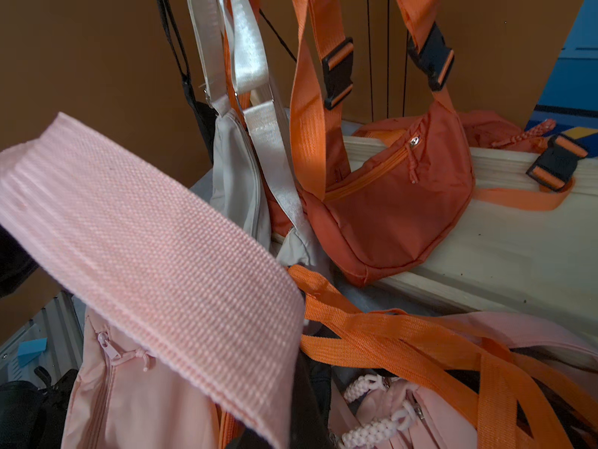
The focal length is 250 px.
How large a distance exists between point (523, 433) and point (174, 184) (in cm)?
31.6

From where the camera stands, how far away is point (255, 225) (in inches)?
14.74

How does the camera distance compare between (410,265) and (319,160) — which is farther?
(410,265)

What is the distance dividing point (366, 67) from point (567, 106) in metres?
0.323

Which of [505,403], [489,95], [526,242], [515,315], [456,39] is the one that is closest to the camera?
[505,403]

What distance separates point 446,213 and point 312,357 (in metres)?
0.254

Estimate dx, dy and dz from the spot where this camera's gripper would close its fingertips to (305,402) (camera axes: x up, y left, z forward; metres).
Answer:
(0.004, -0.007, -0.027)

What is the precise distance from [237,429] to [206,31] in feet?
1.204

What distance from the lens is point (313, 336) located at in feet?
0.935

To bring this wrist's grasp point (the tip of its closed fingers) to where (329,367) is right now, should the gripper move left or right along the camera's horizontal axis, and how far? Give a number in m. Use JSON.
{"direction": "right", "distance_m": 0.038}

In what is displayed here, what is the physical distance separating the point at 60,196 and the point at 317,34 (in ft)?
0.881

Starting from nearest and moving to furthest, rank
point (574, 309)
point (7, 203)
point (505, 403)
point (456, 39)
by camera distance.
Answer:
point (7, 203), point (505, 403), point (574, 309), point (456, 39)

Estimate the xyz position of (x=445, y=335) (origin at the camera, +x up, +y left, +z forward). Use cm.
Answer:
(-9.7, -13.8, 24.9)

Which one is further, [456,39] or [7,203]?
[456,39]

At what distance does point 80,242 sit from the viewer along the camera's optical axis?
0.187 ft

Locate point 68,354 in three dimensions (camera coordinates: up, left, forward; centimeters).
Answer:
(-23.0, 44.0, 45.5)

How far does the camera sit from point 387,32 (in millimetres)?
461

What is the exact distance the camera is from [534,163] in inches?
13.95

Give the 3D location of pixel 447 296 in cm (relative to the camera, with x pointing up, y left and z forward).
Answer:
(-7.8, -17.3, 30.8)

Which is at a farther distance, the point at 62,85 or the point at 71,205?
the point at 62,85

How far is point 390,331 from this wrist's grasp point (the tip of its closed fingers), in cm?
18.6

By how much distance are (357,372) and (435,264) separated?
0.180m

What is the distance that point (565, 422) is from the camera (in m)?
0.236

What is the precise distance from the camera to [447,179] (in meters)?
0.362

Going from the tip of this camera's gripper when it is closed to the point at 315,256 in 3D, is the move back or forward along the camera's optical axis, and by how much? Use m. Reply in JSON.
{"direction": "forward", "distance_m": 0.197}

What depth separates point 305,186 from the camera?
0.270 metres

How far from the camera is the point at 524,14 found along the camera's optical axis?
0.347m
